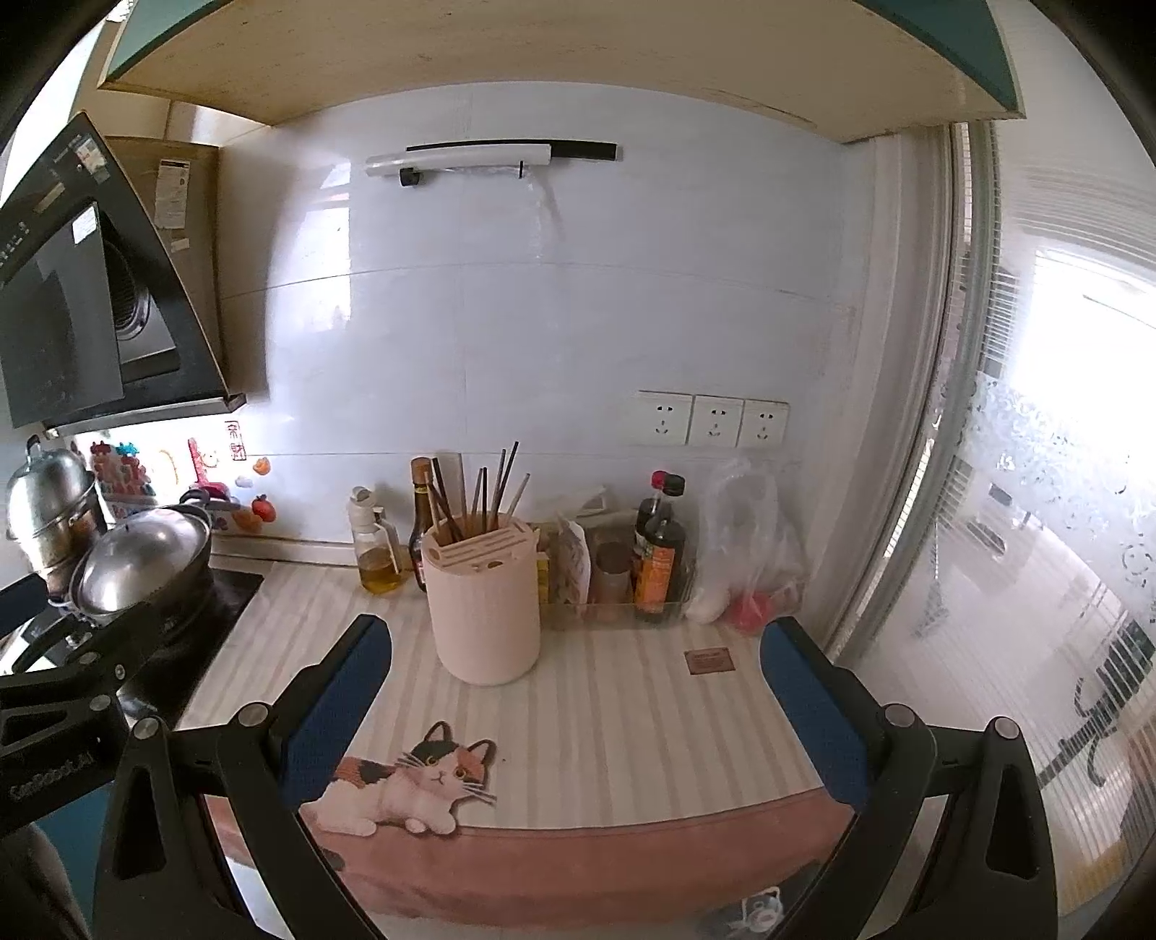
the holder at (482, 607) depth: 481 mm
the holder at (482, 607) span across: 135 mm
